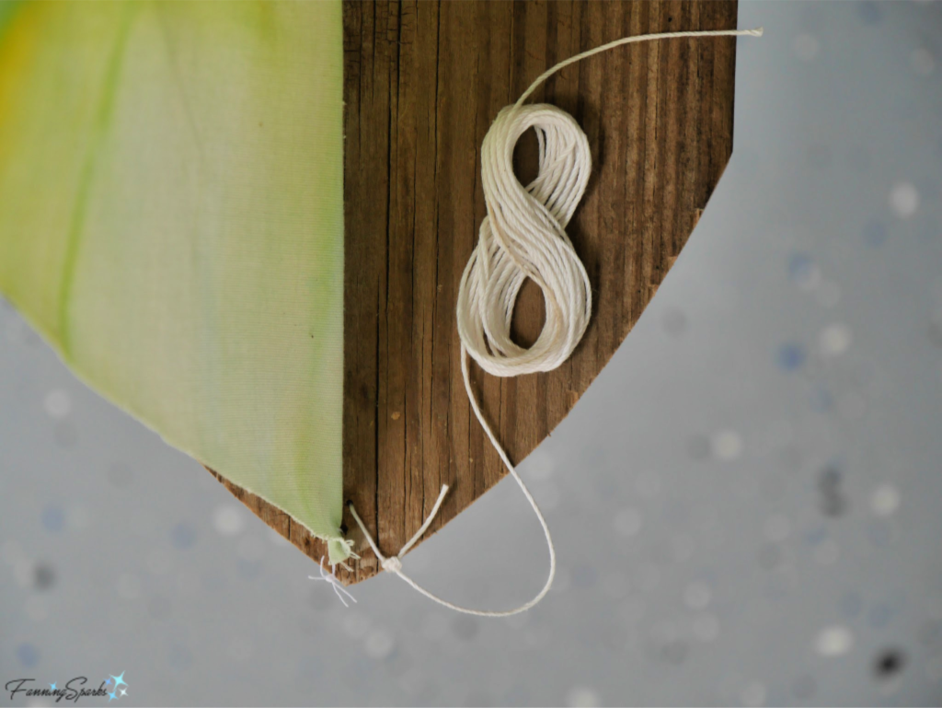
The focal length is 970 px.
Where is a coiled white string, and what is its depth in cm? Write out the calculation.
Position in the image: (519, 259)
Edges: (439, 602), (580, 55)
Size in the image = √((580 − 439)² + (602 − 55)²) = 565 px
Actual size ≈ 18.0 cm
Depth = focal length × actual size / size in the image = 970 × 18.0 / 565 = 30.9 cm
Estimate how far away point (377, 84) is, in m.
0.32
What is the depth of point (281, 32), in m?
0.29
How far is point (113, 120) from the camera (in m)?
0.28
